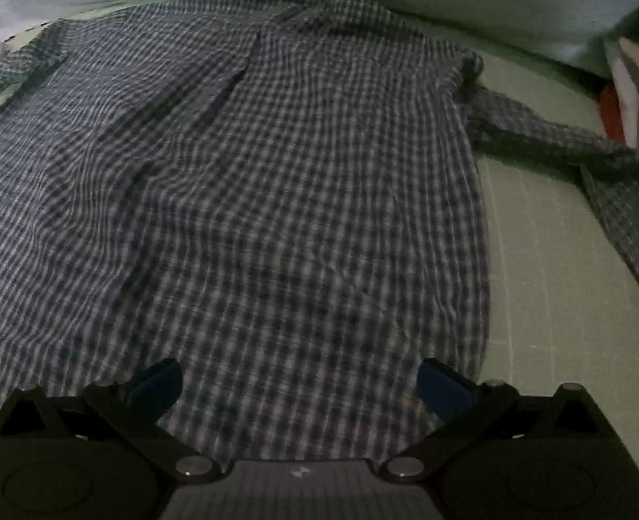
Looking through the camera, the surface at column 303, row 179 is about 24.5 cm away.
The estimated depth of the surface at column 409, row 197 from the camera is 25.1 cm.
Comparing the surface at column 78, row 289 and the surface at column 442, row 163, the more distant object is the surface at column 442, row 163.
